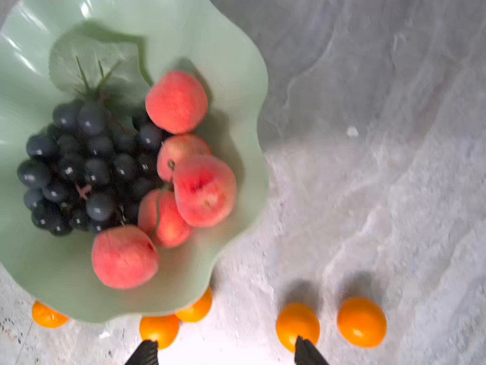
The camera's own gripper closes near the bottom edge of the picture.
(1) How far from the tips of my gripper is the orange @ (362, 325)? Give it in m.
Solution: 0.13 metres
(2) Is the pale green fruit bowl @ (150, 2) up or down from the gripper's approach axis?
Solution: Up
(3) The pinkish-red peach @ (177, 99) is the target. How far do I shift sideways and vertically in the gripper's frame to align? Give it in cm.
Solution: Left 3 centimetres, then up 6 centimetres
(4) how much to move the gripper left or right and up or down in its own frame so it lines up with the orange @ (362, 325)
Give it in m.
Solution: Right 0.10 metres, then down 0.07 metres
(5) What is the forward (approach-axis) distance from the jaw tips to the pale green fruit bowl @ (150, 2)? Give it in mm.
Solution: 161 millimetres
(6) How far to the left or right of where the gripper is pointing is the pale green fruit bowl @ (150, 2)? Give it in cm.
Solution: Left 5 centimetres
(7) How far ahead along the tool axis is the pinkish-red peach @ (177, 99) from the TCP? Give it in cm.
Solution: 13 centimetres
